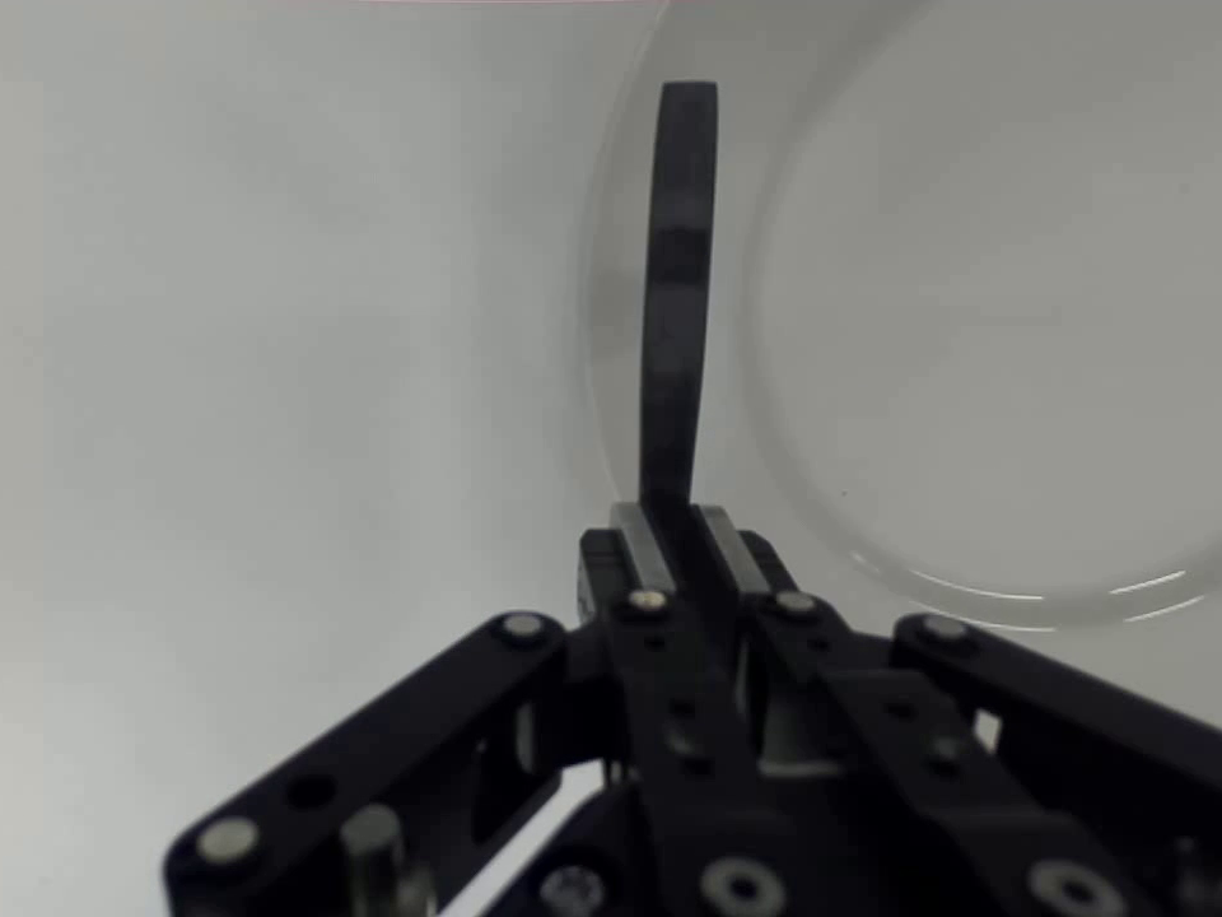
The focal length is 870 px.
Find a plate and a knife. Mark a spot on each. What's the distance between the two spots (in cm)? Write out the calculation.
Plate: at (1034, 292), depth ≈ 21.3 cm
Knife: at (677, 292), depth ≈ 15.9 cm
Gap across the image ≈ 9.9 cm
Depth gap = 21.3 - 15.9 = 5.4 cm
Total distance = √(gap across the image² + depth gap²) = √(9.9² + 5.4²) = 11.3 cm
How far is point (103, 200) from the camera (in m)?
0.224
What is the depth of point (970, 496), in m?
0.225
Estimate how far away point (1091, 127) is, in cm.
20.4
